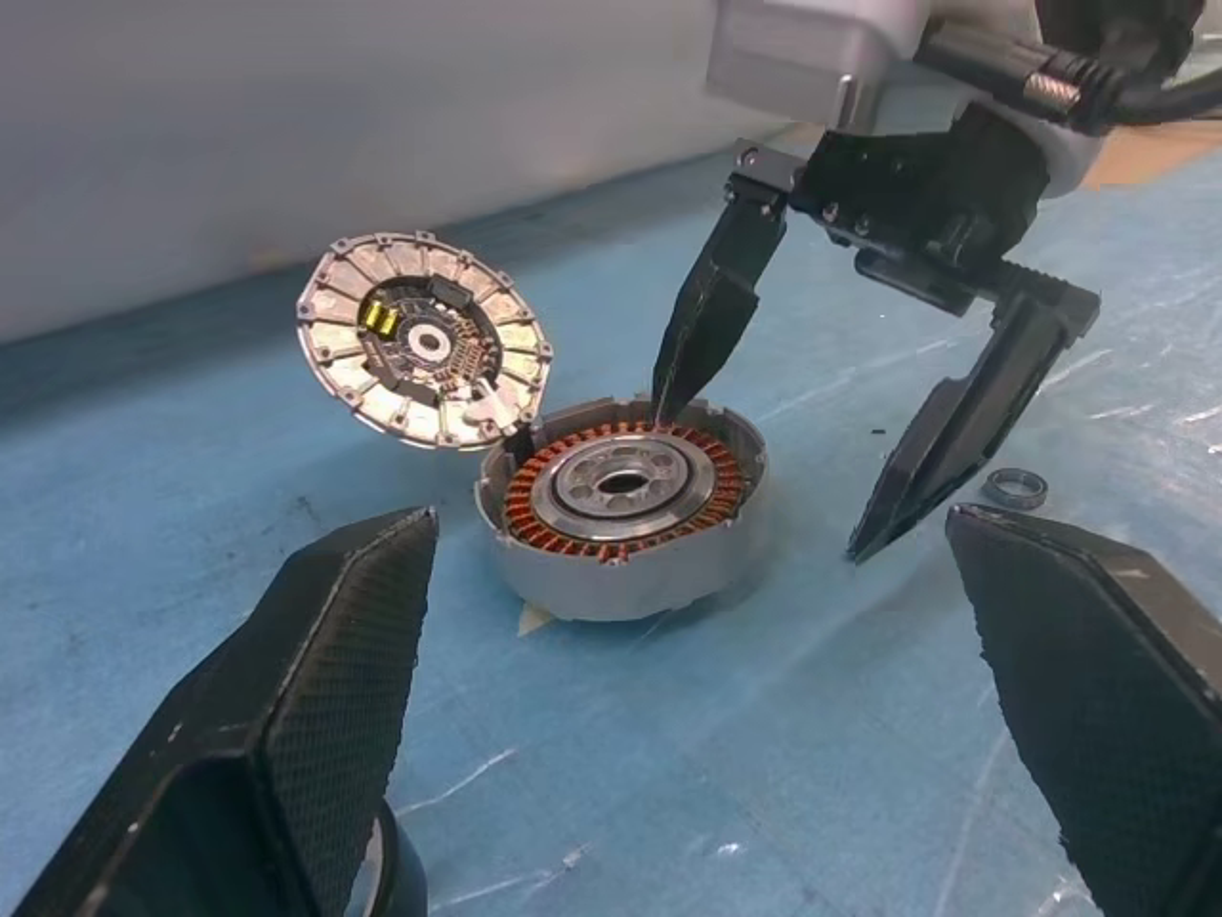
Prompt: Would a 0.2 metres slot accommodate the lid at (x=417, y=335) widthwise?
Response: Yes

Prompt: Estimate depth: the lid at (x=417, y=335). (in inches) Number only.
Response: 10.7

